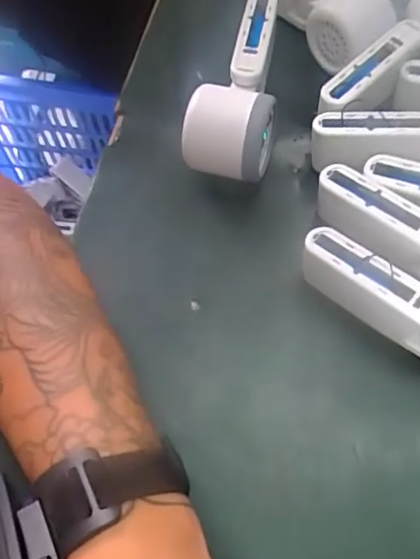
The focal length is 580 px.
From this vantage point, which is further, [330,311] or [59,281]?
[330,311]

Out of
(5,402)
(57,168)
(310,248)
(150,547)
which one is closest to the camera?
(150,547)

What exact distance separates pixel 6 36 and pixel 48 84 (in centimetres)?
8.5

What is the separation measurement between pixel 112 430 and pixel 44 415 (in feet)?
0.108

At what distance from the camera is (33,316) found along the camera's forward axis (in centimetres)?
29.6

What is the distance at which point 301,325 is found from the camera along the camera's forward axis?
1.181 feet

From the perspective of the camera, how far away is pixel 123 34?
0.685 meters

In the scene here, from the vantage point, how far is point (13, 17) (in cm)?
79.0

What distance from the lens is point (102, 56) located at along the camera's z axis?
0.764 metres

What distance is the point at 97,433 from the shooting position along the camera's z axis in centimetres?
26.4

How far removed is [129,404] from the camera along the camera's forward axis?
0.282 metres

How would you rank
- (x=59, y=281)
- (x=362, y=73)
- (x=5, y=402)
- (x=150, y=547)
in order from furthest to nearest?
(x=362, y=73) → (x=59, y=281) → (x=5, y=402) → (x=150, y=547)

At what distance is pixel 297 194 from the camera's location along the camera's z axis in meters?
0.413

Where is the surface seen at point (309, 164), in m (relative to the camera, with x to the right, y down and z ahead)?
(0.072, -0.083, 0.416)

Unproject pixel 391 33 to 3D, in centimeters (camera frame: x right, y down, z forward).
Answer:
(12.9, -17.5, 40.6)

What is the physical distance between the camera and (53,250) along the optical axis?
0.328 metres

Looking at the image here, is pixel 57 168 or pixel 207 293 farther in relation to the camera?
pixel 57 168

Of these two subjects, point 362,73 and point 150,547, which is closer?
point 150,547

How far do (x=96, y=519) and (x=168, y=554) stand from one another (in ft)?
0.109

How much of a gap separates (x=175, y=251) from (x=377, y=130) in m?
0.157

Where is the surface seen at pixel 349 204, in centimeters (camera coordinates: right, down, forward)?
(8.9, -4.8, 36.5)

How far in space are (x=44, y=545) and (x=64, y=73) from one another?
75.6 centimetres

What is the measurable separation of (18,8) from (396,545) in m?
0.747
